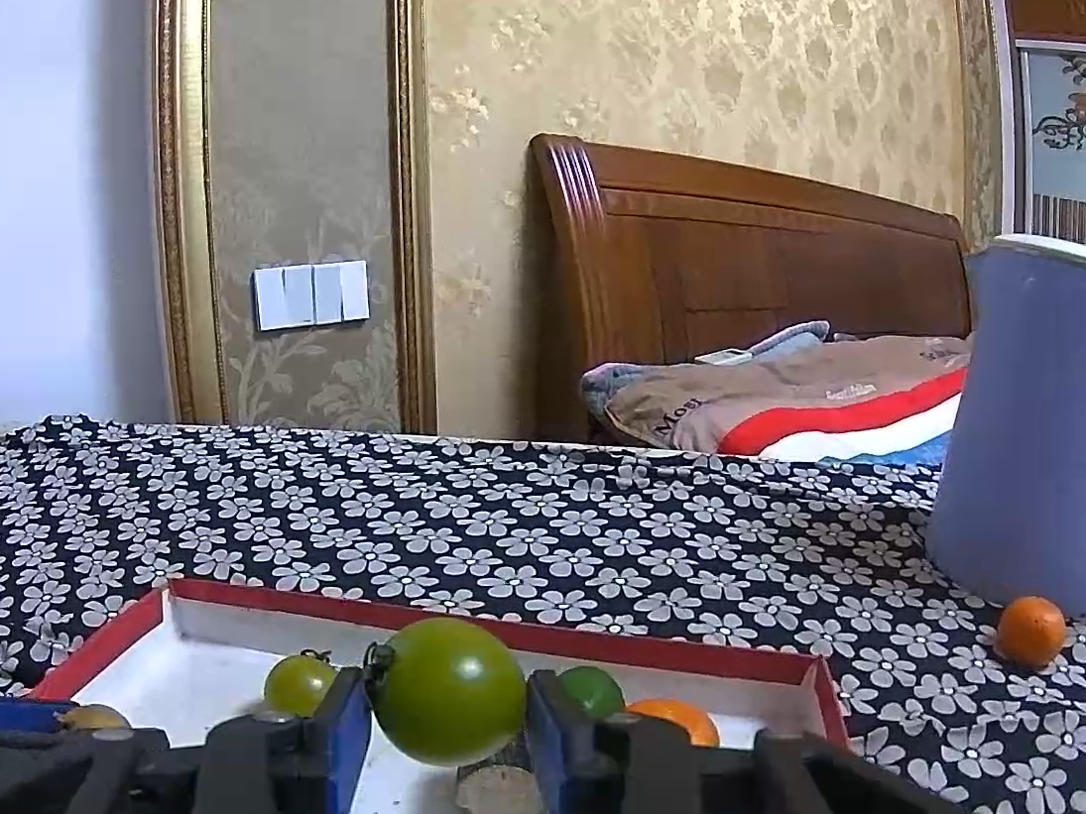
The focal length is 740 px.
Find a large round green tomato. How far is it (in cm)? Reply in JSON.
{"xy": [448, 688], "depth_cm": 13.4}
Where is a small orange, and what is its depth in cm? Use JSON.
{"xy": [1032, 630], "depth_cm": 30.5}
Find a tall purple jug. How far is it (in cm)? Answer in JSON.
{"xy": [1038, 514], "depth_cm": 35.1}
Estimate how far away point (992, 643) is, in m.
0.338
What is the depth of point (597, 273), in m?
1.207
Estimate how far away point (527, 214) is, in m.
1.238
